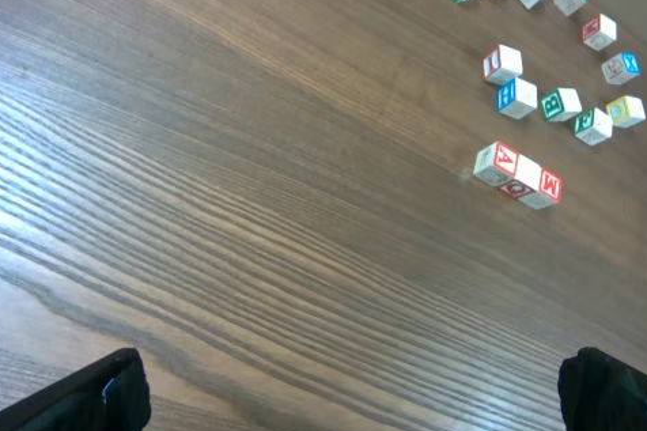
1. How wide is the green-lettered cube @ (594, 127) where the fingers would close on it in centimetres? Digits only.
4.2
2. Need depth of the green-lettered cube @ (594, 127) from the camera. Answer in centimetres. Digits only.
50.8
